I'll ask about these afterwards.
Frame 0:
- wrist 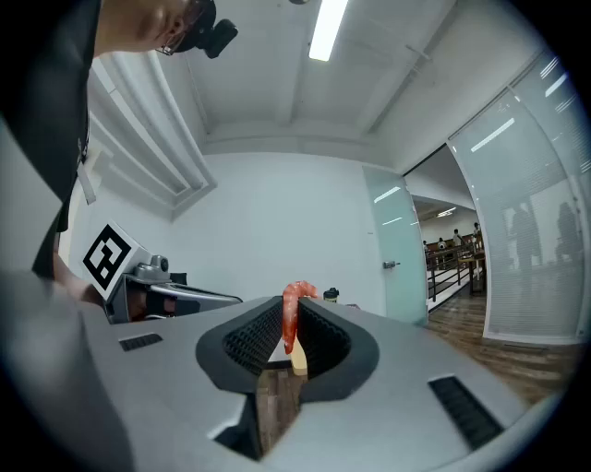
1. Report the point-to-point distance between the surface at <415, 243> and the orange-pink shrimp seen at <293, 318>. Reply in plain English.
The distance of the surface at <415, 243> from the orange-pink shrimp seen at <293, 318> is about 2.21 metres.
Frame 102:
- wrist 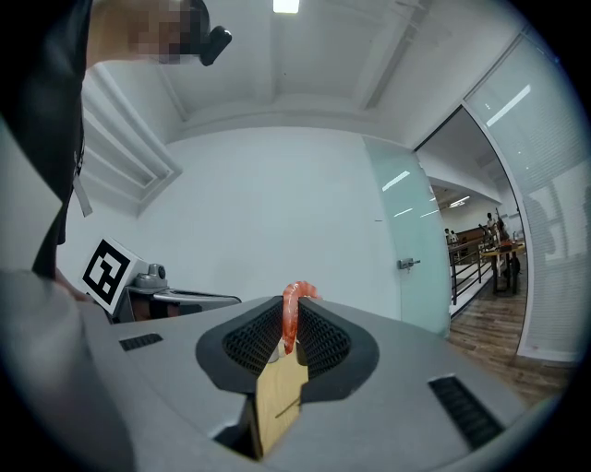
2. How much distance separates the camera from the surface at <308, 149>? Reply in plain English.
In this image, the depth of the surface at <308, 149> is roughly 1.21 metres.
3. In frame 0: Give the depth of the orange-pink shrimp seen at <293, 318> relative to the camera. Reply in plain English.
Relative to the camera, the orange-pink shrimp seen at <293, 318> sits at a depth of 0.10 metres.
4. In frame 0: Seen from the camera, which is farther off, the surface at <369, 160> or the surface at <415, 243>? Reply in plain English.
Measured from the camera, the farther of the surface at <369, 160> and the surface at <415, 243> is the surface at <369, 160>.
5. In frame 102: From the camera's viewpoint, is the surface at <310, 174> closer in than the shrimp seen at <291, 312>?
no
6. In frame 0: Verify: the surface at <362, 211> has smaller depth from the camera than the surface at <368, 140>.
yes
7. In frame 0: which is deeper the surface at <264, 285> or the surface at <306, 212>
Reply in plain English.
Between the surface at <306, 212> and the surface at <264, 285>, the one that lies farther from the camera is the surface at <306, 212>.
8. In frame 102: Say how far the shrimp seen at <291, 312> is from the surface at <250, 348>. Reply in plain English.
The real-world distance between the shrimp seen at <291, 312> and the surface at <250, 348> is approximately 0.05 metres.
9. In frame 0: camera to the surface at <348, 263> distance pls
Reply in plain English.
The depth of the surface at <348, 263> is 1.44 metres.
